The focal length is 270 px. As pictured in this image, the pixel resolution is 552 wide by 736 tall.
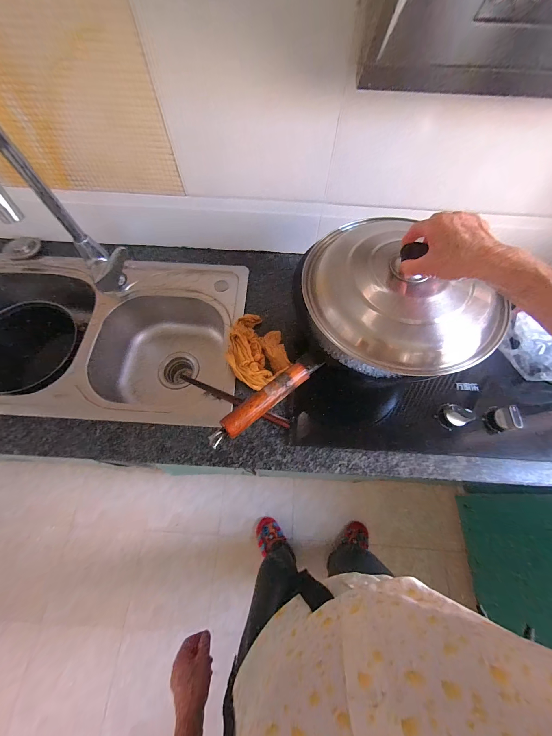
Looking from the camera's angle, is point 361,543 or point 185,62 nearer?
point 185,62

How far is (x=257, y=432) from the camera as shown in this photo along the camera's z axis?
0.538m

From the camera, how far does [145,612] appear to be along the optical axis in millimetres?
994

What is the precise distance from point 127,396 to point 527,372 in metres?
0.929

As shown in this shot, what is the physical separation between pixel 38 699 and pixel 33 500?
2.121 ft

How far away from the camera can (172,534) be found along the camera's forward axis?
1.117 metres

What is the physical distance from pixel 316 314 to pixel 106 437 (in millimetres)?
461

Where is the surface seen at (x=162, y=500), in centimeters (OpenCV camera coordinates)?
(-48.5, 56.9, 117.4)

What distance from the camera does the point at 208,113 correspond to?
47.9cm

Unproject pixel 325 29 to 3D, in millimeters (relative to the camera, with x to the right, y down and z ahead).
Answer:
(68, -465, 377)

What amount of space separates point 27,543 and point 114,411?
1.063m

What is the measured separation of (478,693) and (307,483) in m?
1.078

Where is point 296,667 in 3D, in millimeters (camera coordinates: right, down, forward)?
(17, 251, 230)

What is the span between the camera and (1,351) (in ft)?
2.323

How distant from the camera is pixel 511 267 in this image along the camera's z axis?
270 mm

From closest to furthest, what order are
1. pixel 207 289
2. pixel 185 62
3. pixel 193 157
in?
pixel 185 62, pixel 193 157, pixel 207 289

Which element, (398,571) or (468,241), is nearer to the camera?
(468,241)

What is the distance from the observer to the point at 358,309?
16.31 inches

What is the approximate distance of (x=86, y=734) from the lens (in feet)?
2.798

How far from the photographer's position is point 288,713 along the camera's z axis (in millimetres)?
186

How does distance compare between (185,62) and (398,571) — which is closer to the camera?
(185,62)

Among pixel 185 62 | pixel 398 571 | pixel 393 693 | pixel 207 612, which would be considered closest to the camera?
pixel 393 693

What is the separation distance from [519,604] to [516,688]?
1203 mm
